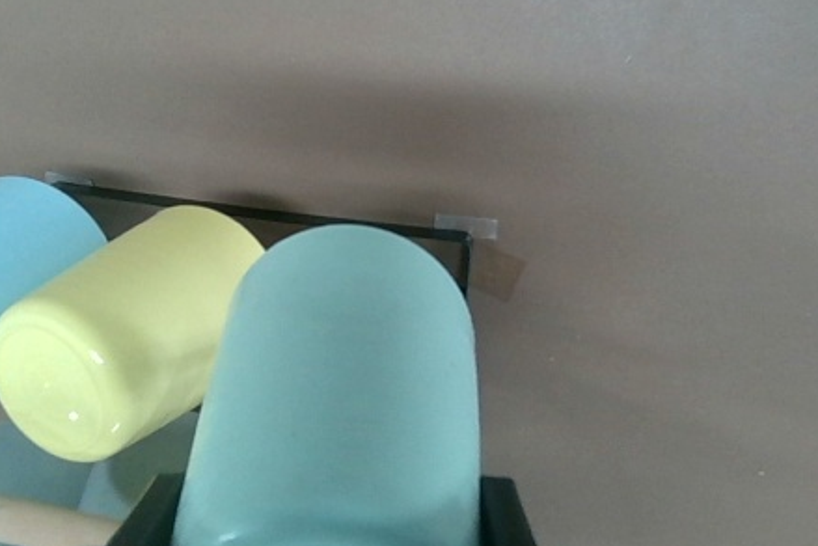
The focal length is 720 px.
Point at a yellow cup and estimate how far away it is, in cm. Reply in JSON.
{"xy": [103, 356], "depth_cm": 21.1}
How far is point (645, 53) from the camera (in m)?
0.312
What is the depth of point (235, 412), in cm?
13.5
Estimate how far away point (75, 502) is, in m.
0.267
